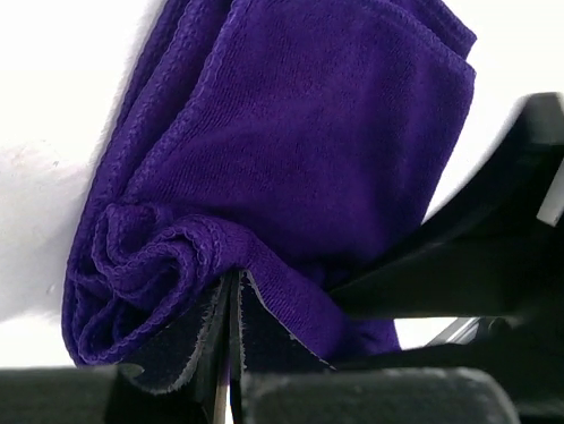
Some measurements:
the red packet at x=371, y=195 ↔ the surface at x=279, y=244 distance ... Not in view
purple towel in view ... Yes
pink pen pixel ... Not visible
